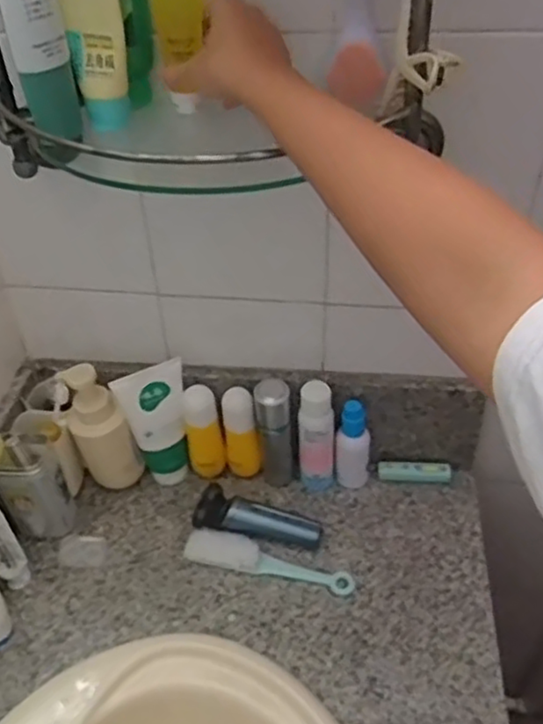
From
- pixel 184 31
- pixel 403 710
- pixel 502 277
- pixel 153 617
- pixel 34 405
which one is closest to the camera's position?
pixel 502 277

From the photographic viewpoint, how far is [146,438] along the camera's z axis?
852mm

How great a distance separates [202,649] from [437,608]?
264mm

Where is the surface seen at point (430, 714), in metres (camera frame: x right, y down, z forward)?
(0.158, 0.352, 0.693)

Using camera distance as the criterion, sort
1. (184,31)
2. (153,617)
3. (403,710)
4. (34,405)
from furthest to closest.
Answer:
(34,405) > (153,617) > (403,710) > (184,31)

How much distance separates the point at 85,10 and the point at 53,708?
66.1 centimetres

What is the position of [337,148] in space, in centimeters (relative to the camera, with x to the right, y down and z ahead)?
(4.2, -13.3, 41.2)

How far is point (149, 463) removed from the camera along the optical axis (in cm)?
88.5

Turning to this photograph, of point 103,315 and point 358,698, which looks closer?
point 358,698

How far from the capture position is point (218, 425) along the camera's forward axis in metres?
0.854

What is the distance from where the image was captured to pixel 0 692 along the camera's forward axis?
72.3 cm

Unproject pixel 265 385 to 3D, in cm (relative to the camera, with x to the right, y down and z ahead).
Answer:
(-0.7, 2.7, 79.6)

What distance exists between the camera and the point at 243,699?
703 mm

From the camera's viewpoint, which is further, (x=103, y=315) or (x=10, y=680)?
(x=103, y=315)

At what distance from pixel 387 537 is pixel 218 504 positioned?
0.695 feet

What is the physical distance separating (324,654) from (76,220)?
1.806 ft

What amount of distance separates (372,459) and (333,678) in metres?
0.273

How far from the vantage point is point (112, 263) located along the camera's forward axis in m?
0.774

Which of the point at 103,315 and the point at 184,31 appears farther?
the point at 103,315

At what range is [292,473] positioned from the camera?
0.887 meters

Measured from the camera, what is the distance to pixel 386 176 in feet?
1.286

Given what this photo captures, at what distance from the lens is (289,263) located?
0.745 m

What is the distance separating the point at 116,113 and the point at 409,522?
0.590m
